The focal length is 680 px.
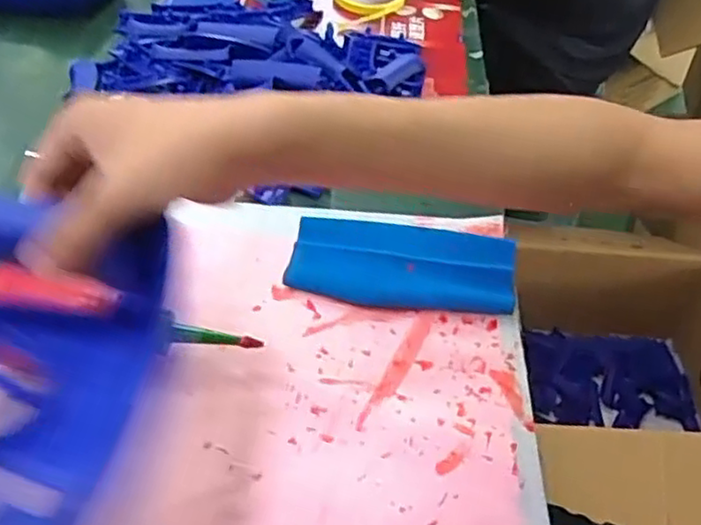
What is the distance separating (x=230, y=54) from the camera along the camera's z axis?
2.236 feet

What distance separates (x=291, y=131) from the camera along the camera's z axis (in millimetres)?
330

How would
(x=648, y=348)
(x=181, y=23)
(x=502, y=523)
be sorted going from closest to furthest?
(x=502, y=523) < (x=181, y=23) < (x=648, y=348)

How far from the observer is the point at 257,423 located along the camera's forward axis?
0.437 m

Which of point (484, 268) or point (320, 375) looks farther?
point (484, 268)

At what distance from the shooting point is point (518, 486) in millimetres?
411

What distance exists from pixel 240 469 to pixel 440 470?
12.1 cm

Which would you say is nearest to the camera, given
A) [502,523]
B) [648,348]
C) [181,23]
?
[502,523]

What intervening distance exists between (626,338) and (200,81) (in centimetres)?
105.1

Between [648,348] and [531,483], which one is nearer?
[531,483]

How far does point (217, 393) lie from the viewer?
0.451 metres

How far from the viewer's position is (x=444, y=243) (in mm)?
543

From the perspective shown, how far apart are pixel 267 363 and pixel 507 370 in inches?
6.50

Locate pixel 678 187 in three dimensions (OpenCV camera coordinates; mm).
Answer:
(175, -40, 353)

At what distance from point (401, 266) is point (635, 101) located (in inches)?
68.57

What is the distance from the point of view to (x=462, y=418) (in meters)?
0.445

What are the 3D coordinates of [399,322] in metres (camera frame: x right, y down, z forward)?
(0.037, 0.044, 0.500)

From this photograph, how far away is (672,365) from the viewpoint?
1334 mm

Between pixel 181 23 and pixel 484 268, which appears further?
pixel 181 23

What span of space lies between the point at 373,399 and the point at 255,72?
34.9 centimetres

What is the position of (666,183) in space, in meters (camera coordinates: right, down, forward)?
(0.170, -0.043, 0.356)

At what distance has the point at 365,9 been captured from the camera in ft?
2.817

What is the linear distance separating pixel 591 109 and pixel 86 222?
274 millimetres
